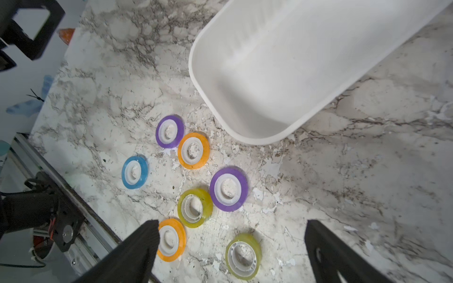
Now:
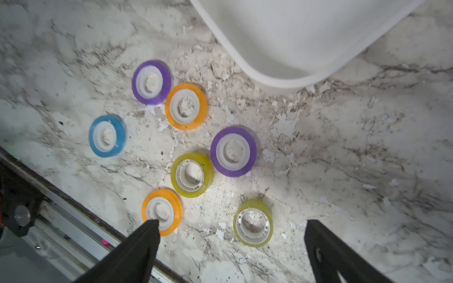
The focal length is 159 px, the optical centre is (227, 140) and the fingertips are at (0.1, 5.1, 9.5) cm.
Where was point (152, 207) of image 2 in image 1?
[162, 234]
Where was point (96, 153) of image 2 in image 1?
[125, 185]
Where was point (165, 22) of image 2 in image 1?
[182, 88]
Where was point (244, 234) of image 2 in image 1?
[235, 266]
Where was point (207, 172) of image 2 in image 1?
[206, 206]
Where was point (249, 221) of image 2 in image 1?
[241, 254]
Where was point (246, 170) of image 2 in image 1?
[239, 206]
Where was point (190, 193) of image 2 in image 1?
[191, 223]
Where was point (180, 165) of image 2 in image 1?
[185, 199]
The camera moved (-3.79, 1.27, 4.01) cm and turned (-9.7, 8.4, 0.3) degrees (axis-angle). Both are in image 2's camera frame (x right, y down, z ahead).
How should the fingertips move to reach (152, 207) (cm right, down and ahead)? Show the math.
In image 1: (162, 234)
Lens distortion: small
Corrected for the turn = (162, 234) rotated by (9.7, -8.4, -0.3) degrees = (140, 206)
Parallax in x = 140 - 152 = -12 px
Pixels from centre = 140 - 227 = -87 px
Depth = (focal length * move right - pixels from centre * move ahead) / parallax = (159 * (-3.79) - (-87) * 4.01) / (-12) = (-602.61 - (-348.87)) / (-12) = -253.74 / (-12) = 21.1 cm
Right of the camera ~ -10.1 cm
Down from the camera ~ 8.3 cm
Offset = (right, down, depth) - fingertips = (-10.1, 8.3, 21.1) - (0.1, 5.1, 9.5) = (-10.2, 3.2, 11.6) cm
Is that point where the fingertips would close? no
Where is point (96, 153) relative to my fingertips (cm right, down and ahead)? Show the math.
In image 1: (125, 185)
Lens distortion: small
Corrected for the turn = (125, 185) rotated by (9.7, -8.4, -0.3) degrees = (93, 161)
Parallax in y = 161 - 153 = 8 px, too small to triangulate
Estimated depth ~ 21.9 cm
Right of the camera ~ -18.2 cm
Down from the camera ~ 1.7 cm
Offset = (right, down, depth) - fingertips = (-18.2, 1.7, 21.9) - (0.1, 5.1, 9.5) = (-18.3, -3.4, 12.4) cm
Is that point where the fingertips would close? no
